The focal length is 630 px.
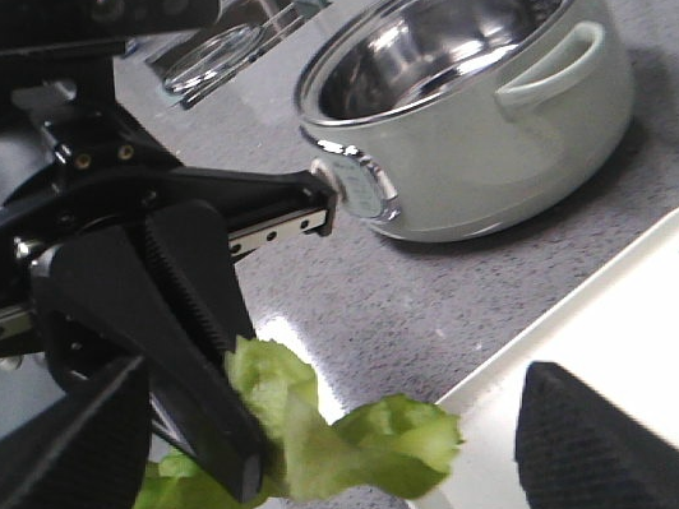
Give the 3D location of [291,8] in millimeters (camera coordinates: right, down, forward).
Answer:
(-92, -475, 1219)

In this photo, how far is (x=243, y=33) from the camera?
1262 millimetres

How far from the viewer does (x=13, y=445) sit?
0.084 meters

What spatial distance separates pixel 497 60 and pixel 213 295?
10.62 inches

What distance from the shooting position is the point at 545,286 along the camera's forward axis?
42.9 centimetres

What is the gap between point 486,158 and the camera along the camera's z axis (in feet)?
1.320

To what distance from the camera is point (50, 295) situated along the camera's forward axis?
0.161m

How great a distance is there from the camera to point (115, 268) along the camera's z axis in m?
0.161

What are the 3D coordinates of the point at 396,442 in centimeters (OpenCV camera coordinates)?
(1.4, 4.8, 16.2)

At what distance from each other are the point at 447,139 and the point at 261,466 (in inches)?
11.56

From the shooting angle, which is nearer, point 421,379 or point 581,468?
point 581,468

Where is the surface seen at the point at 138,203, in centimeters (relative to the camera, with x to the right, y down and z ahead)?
(-6.0, -1.5, 18.9)

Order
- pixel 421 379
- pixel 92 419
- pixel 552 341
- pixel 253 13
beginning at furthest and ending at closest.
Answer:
1. pixel 253 13
2. pixel 421 379
3. pixel 552 341
4. pixel 92 419

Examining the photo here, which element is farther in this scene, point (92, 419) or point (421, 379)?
point (421, 379)

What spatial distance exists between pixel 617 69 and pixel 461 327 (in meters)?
0.195

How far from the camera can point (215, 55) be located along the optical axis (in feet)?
4.077

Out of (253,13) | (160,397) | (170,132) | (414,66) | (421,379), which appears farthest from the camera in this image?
(253,13)

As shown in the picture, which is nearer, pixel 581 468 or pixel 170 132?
pixel 581 468

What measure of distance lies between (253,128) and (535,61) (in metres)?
0.565

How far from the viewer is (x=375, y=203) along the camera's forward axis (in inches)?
18.03

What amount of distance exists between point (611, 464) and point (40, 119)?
180mm

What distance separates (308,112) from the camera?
48.0cm

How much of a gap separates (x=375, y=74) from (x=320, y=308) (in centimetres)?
21.3
